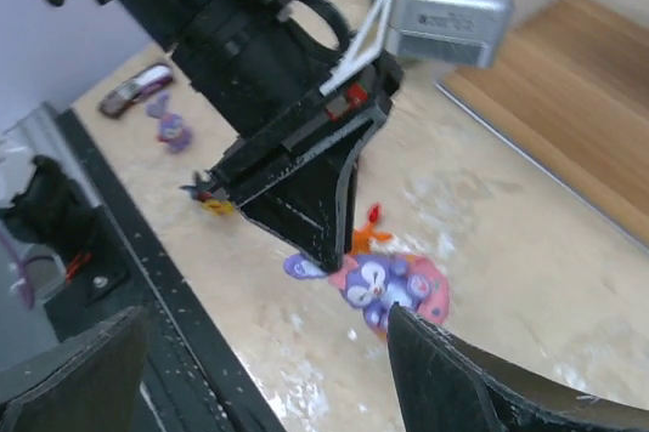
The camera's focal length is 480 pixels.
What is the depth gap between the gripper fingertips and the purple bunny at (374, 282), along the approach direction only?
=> 9.4cm
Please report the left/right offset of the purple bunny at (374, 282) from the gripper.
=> Right: 6.6cm
